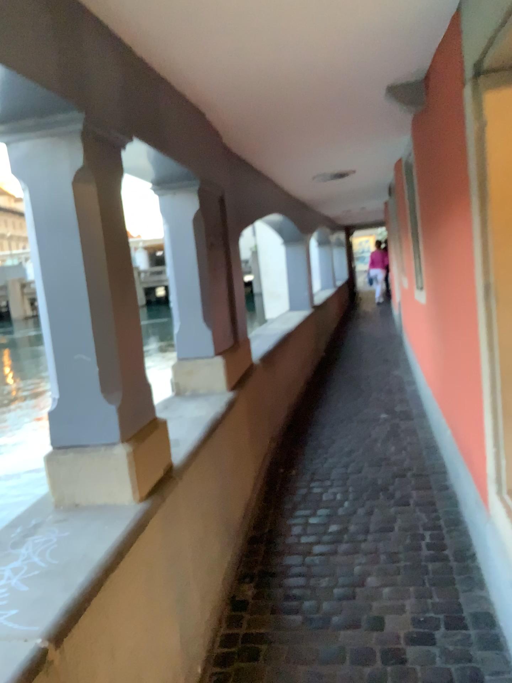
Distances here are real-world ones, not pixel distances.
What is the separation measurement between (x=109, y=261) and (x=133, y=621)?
99 cm

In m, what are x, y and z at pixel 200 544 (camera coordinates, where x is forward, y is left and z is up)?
(2.15, 0.20, -0.79)

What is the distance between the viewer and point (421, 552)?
100 inches

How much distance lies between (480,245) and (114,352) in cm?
122

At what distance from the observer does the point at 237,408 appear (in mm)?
3121

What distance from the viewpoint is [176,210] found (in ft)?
9.65

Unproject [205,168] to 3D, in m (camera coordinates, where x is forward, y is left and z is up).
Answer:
(3.00, 0.26, 0.87)

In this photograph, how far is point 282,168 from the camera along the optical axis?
175 inches

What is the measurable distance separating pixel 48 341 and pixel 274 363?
300 cm

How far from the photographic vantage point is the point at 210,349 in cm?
321

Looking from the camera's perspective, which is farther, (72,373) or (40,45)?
(72,373)

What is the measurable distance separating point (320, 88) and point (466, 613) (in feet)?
7.32

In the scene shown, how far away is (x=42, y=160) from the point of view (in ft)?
5.30

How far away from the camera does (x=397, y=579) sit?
236 centimetres

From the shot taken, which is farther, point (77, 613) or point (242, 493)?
point (242, 493)

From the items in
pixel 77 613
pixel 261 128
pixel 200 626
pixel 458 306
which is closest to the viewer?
pixel 77 613

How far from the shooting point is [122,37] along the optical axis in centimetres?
179

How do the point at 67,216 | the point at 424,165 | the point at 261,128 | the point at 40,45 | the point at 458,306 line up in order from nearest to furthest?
1. the point at 40,45
2. the point at 67,216
3. the point at 458,306
4. the point at 424,165
5. the point at 261,128

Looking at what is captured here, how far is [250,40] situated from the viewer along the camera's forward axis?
197 centimetres

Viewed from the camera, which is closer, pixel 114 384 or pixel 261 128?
pixel 114 384

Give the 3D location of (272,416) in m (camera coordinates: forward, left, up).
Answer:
(4.22, -0.13, -0.60)

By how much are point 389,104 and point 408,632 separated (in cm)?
236

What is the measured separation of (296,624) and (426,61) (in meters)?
2.30
